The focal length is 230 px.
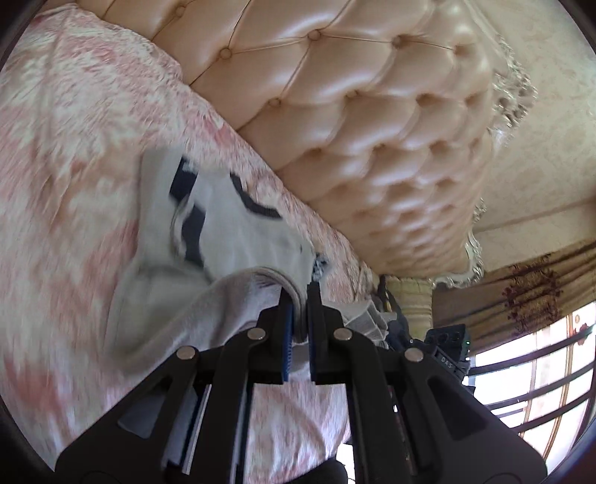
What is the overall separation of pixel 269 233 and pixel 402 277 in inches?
38.04

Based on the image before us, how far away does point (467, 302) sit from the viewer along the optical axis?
1140mm

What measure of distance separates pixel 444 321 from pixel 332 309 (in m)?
1.505

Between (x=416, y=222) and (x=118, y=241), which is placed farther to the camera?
(x=416, y=222)

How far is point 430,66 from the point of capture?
286 mm

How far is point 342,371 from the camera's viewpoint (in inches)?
2.58

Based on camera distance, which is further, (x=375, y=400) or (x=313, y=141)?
(x=313, y=141)

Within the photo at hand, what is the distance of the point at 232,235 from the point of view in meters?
0.268

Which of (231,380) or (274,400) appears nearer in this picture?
(231,380)

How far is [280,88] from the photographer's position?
0.336 meters

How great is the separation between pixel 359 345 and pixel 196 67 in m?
0.438

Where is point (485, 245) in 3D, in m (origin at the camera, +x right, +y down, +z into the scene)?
(1.260, 0.077, 1.173)

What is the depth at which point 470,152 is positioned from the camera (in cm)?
46.8

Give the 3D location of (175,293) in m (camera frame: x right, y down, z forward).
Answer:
(-0.116, 0.055, 0.185)

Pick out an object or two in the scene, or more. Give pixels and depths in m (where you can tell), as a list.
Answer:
- tufted peach leather headboard (372, 111): 0.376 m
- pink patterned bedspread (74, 157)
- barred window (539, 357)
- light grey knit sweater (237, 238): 0.274 m

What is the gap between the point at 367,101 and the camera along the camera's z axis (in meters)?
0.358

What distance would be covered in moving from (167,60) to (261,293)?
1.212 feet

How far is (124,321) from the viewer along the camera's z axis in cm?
13.6
